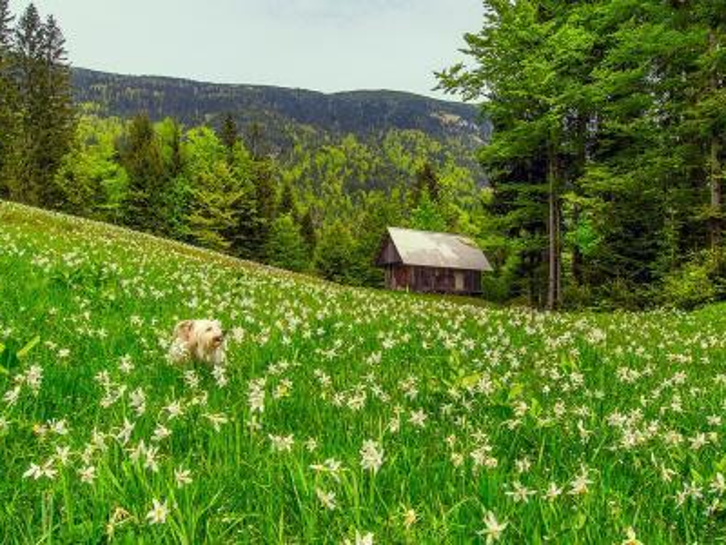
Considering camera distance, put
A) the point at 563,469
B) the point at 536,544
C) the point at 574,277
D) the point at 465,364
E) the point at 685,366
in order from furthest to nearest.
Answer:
the point at 574,277
the point at 685,366
the point at 465,364
the point at 563,469
the point at 536,544

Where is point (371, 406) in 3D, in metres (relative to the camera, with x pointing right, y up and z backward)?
(0.07, -0.95, -4.45)

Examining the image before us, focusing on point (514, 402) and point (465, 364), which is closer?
point (514, 402)

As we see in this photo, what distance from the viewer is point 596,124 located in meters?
43.8

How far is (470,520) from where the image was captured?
2.56m

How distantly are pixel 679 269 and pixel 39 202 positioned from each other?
245ft

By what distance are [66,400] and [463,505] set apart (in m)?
2.67

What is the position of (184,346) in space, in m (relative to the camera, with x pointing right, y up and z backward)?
(-1.50, -0.62, -5.31)

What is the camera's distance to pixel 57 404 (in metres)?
3.95

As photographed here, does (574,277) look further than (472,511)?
Yes

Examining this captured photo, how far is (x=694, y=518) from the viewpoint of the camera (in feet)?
8.85

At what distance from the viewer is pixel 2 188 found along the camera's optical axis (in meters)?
80.7

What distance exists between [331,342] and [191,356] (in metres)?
2.62

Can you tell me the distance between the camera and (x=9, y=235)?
701 inches

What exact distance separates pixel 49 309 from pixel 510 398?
19.0ft

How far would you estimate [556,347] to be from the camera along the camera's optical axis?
8.44 metres

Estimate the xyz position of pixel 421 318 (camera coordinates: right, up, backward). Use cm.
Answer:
(117, -91, -1215)

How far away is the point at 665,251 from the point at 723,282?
1523 cm

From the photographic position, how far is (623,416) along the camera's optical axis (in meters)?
3.99

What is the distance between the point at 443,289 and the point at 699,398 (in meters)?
70.5

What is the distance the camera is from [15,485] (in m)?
2.60

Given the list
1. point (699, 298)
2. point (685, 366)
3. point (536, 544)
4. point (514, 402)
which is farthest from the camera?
point (699, 298)

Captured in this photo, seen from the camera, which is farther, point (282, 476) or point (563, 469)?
point (563, 469)
